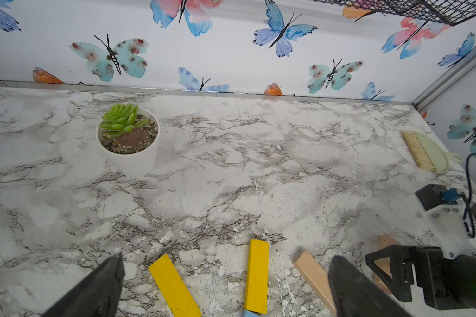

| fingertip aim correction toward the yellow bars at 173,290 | 6 cm left and 21 cm down. |
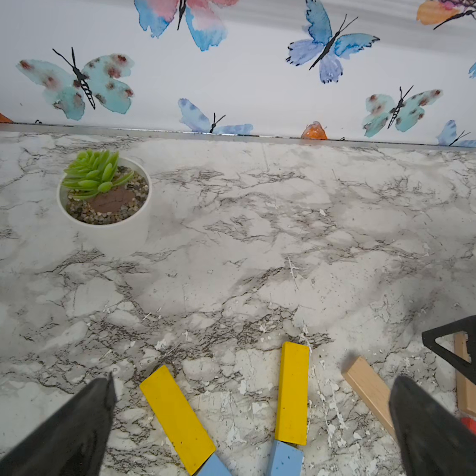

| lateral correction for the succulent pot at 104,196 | 15 cm left. |
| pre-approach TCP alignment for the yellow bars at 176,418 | 7 cm left and 19 cm down. |
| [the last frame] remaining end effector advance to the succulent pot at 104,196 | 22 cm. |
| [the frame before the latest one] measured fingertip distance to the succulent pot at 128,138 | 28 cm. |
